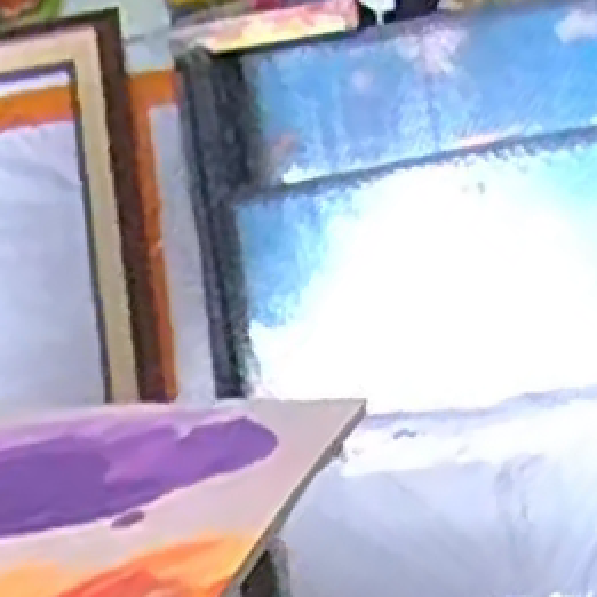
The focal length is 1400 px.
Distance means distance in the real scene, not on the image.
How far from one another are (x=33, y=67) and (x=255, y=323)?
44.6 centimetres

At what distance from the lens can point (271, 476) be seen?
44.5cm

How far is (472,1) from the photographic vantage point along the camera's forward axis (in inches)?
86.63

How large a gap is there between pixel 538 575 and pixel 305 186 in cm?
60.0

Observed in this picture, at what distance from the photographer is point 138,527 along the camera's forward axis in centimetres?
39.6

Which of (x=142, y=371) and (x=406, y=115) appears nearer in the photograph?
(x=142, y=371)

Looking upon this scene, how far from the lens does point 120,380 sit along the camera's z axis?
172.8 cm

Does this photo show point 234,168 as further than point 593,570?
Yes

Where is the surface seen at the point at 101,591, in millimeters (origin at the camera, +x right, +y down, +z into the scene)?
(-47, 70, 335)

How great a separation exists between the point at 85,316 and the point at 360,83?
1.807 ft

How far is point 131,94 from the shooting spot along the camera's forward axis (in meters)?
1.849

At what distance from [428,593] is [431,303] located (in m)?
0.453

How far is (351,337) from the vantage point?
6.386ft

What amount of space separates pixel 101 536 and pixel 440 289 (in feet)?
5.178

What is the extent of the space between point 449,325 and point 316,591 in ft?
1.503

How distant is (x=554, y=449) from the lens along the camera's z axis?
5.479 ft

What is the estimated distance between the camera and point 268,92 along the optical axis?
6.597 ft

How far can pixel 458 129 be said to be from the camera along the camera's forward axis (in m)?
1.970

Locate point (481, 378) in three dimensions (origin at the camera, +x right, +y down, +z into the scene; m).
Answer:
(0.258, 0.113, 1.979)

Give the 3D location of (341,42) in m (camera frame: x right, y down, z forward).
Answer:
(0.062, -0.364, 2.014)
